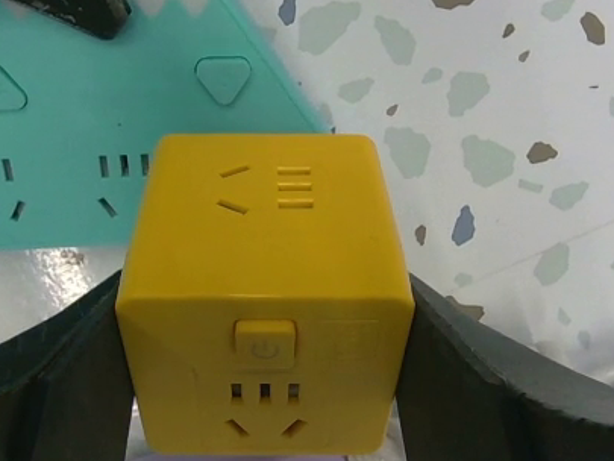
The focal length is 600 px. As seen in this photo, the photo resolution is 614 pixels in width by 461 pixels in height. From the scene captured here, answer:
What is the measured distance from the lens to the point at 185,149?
0.487 ft

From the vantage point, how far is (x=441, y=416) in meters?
0.103

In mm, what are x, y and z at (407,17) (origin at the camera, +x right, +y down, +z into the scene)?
(37, -80, 224)

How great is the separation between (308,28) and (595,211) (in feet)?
0.455

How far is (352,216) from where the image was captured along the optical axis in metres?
0.131

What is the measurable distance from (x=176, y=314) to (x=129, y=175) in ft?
0.266

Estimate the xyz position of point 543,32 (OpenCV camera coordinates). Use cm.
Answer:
(9.2, -7.7, 23.4)

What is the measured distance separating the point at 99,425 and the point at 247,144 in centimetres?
7.5

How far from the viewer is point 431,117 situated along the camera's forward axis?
0.762 feet

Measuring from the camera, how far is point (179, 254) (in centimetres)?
11.9

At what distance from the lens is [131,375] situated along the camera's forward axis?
12.8cm

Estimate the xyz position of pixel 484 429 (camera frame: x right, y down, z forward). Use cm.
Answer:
(2.4, 2.7, 8.3)

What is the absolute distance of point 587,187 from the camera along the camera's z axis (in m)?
0.248

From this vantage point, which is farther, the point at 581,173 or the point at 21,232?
the point at 581,173

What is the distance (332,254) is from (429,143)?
0.126 meters

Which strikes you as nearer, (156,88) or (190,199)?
(190,199)

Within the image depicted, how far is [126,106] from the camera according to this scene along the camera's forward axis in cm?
17.1

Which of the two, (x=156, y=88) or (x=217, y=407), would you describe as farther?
(x=156, y=88)

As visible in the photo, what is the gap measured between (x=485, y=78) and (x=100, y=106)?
14.6cm

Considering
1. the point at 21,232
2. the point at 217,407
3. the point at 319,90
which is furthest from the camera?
the point at 319,90

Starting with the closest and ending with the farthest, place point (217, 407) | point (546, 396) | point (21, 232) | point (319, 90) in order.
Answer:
point (546, 396)
point (217, 407)
point (21, 232)
point (319, 90)

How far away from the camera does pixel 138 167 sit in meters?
0.180

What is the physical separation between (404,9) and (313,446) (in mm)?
161
